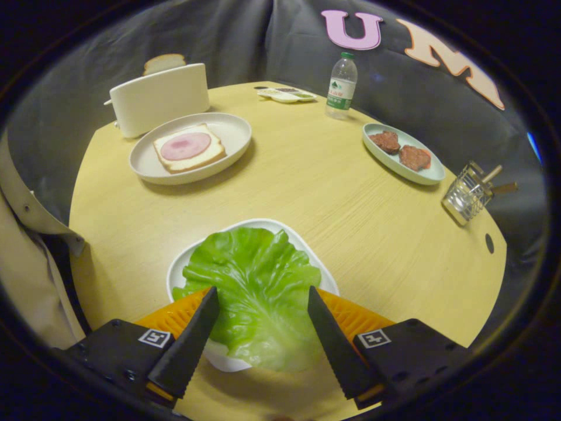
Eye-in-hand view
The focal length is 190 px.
Operator: Is the distance from the camera to the point at (157, 91) smaller than the distance from the camera to the point at (290, 327)? Return a boolean.
Robot: False
Operator: How far off is the point at (285, 136) from the point at (205, 276)? (in inches)
Robot: About 11.7 in.
Operator: How much greater is the camera distance to the point at (285, 136) than to the point at (205, 276)? (in inches)
Robot: About 7.3 in.
Operator: between the point at (165, 190) and the point at (217, 244) which is further from camera
Robot: The point at (165, 190).
Operator: How far from the camera would you say the point at (367, 292) is? (in inches)
Robot: About 6.5 in.
Operator: Let me check the distance from the point at (290, 327) to the point at (367, 292). (in inches)
Robot: About 3.7 in.
Operator: how far the point at (157, 91) from the point at (165, 190)
(in inches)
Robot: About 10.5 in.
